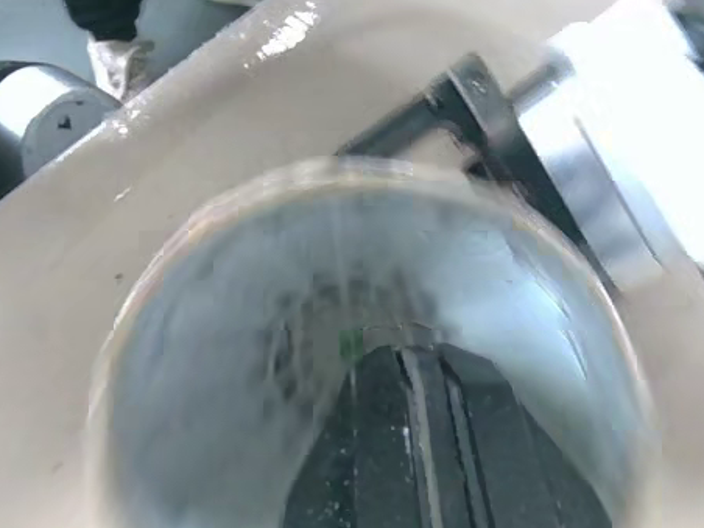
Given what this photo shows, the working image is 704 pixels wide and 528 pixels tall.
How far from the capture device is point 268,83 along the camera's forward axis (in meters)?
0.252

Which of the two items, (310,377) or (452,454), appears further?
(310,377)

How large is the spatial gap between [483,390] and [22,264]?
0.182 m

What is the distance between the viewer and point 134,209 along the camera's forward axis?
0.219 meters

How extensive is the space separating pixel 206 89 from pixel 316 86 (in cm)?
4.4

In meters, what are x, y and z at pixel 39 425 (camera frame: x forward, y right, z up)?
(0.183, -0.095, -0.049)

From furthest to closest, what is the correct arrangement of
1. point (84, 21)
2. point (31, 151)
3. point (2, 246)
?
point (84, 21), point (31, 151), point (2, 246)

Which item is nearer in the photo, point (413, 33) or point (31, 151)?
point (413, 33)

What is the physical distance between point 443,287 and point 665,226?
4.7 centimetres

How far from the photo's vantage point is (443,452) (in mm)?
65

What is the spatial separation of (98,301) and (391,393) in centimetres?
15.7

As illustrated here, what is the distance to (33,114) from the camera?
36.6 centimetres

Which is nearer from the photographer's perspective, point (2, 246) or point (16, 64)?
point (2, 246)

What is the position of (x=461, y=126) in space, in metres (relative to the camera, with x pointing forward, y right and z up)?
(0.146, 0.026, 0.032)

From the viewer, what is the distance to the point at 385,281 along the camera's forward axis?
0.125m

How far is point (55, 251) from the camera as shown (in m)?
0.208

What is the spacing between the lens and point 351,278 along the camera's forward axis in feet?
0.411

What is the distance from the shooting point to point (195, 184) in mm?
227

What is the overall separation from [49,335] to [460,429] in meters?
0.168

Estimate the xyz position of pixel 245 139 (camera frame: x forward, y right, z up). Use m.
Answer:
(0.239, -0.041, 0.047)

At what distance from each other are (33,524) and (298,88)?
181 millimetres

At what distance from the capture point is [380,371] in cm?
7.8

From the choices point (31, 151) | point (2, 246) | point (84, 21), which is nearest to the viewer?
point (2, 246)
